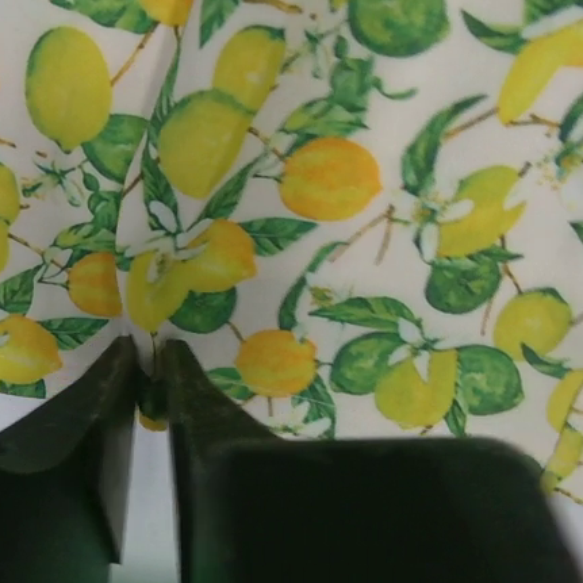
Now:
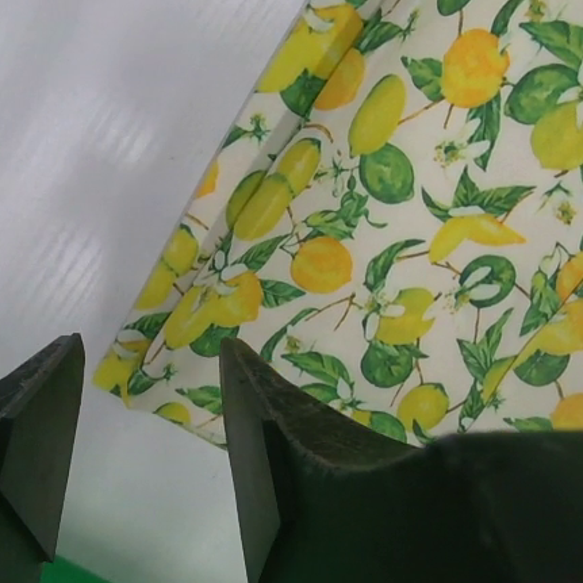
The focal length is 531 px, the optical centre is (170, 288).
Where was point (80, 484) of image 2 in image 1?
hidden
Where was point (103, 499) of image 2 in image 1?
hidden
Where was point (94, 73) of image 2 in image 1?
out of view
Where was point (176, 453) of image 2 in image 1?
hidden
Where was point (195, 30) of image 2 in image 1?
out of view
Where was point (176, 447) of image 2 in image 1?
hidden
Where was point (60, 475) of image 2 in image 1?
on the gripper
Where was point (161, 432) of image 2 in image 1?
hidden
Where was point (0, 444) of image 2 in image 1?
on the gripper
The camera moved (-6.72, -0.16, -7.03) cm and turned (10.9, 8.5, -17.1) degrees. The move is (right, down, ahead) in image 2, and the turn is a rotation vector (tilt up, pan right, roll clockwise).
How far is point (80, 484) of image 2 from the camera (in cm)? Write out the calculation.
Same point in image 1: hidden, so can't triangulate
Depth ≈ 22.7 cm
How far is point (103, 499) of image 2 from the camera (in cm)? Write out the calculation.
Same point in image 1: hidden, so can't triangulate
Depth ≈ 22.8 cm
